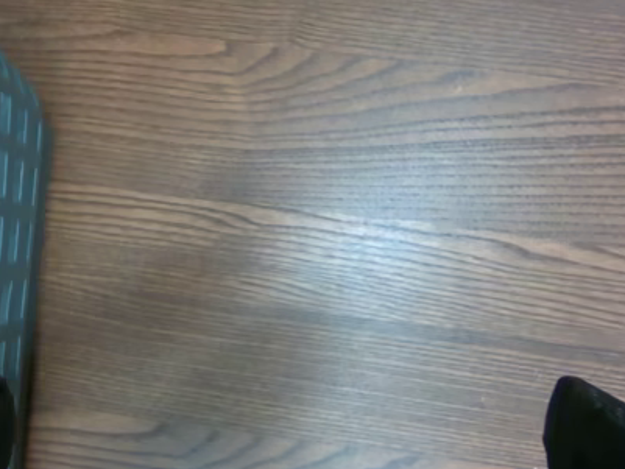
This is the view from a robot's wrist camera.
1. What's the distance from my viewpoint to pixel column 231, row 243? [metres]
Roughly 0.361 m.
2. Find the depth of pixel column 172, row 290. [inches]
Its depth is about 14.0 in.
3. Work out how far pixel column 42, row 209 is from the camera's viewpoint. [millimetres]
Approximately 343 mm.
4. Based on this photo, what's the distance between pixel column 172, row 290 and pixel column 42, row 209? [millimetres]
Estimated: 108 mm.
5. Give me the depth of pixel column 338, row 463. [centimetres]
Somewhere near 35.6 cm.
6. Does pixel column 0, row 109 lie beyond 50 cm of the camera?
no
